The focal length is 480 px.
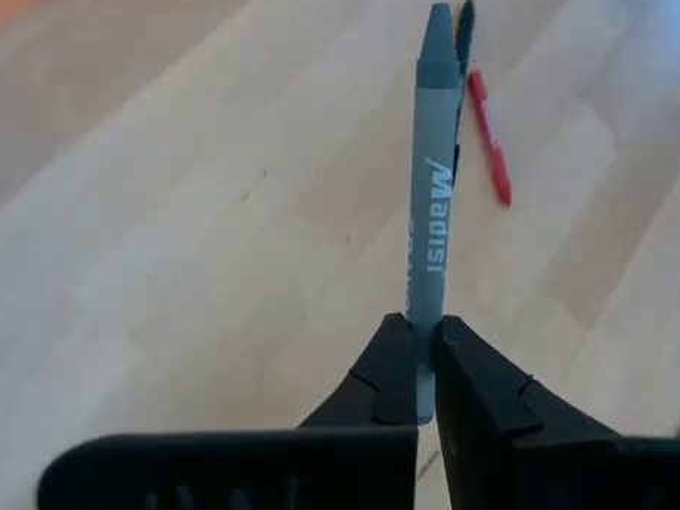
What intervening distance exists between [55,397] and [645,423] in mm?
323

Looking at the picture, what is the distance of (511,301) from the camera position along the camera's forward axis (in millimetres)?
275

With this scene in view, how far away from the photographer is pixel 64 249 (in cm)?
23.2

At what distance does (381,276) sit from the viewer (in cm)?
26.2

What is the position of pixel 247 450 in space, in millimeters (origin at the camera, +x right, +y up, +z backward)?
(-7, -14, -36)

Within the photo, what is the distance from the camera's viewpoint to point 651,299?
29.7cm

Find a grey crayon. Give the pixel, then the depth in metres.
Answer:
(429,183), 0.092 metres

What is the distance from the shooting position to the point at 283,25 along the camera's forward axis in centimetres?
27.9

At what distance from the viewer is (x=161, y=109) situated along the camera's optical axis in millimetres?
255

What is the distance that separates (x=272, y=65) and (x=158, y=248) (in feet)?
0.389

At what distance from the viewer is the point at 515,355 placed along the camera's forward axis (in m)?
0.269

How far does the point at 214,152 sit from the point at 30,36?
0.334 feet

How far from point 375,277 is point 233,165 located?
0.095m

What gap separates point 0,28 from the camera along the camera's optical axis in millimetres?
246

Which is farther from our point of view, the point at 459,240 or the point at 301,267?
the point at 459,240

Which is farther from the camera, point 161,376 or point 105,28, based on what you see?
point 105,28

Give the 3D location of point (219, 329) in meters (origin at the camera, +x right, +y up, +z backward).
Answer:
(-0.058, -0.036, -0.239)

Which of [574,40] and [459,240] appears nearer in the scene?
[459,240]
